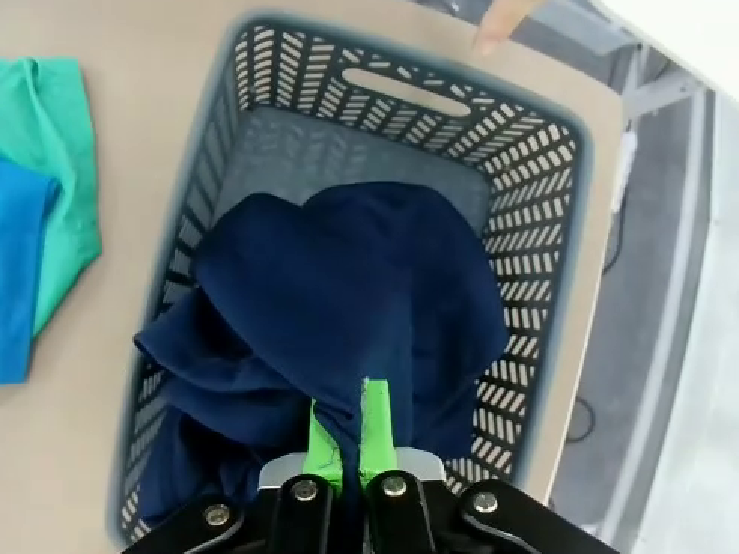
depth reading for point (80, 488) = 35 cm.
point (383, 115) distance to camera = 37 cm.
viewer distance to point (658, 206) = 155 cm.
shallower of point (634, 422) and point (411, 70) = Point (411, 70).
